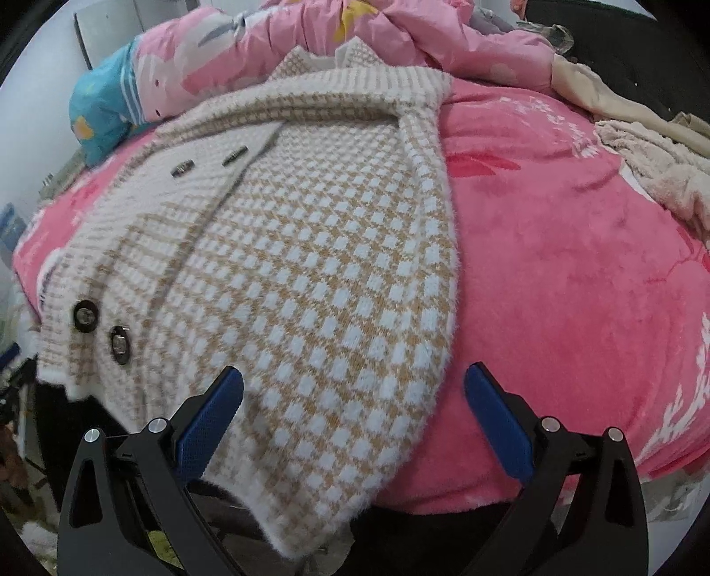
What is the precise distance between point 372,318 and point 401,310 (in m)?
0.013

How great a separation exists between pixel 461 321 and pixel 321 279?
7.1 cm

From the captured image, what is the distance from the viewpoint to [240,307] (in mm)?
132

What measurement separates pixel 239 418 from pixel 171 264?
111 mm

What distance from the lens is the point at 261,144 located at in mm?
215

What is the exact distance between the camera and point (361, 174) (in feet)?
0.566

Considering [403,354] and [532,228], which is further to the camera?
[532,228]

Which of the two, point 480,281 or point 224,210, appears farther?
point 224,210

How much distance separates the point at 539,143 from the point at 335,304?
282 mm

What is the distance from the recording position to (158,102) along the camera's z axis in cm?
43.5

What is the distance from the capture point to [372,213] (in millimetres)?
153

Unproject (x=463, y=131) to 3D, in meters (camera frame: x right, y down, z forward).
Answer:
(0.110, -0.158, 0.230)

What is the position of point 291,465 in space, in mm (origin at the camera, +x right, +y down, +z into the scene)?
(-27, 75, 97)

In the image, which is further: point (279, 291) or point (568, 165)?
point (568, 165)

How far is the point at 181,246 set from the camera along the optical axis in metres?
0.158

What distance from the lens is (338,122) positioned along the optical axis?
0.784 ft

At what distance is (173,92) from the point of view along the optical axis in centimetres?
41.4
